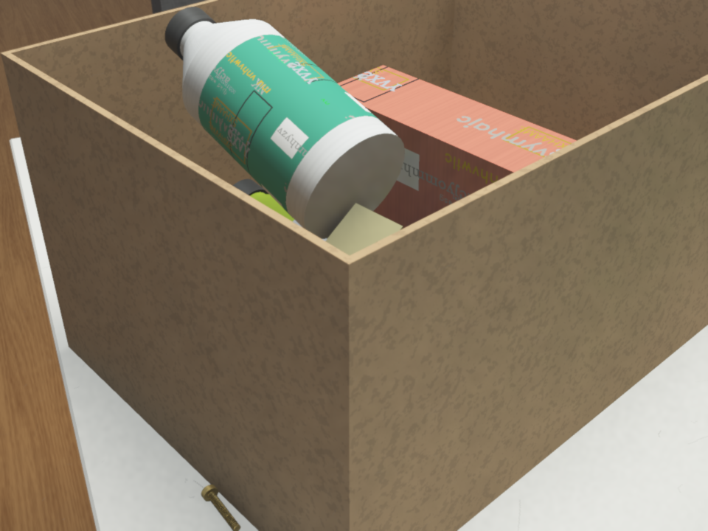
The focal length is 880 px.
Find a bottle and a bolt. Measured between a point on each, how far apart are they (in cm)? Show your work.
Bottle: at (284, 119), depth ≈ 44.7 cm
Bolt: at (218, 504), depth ≈ 50.7 cm
Difference in the image plane ≈ 21.6 cm
Depth difference = 50.7 − 44.7 = 6.0 cm
Straight-line distance = √(difference in the image plane² + depth difference²) = √(21.6² + 6.0²) = 22.4 cm
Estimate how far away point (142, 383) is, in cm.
55.0
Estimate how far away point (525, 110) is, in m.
0.75
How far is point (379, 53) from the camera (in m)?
0.72
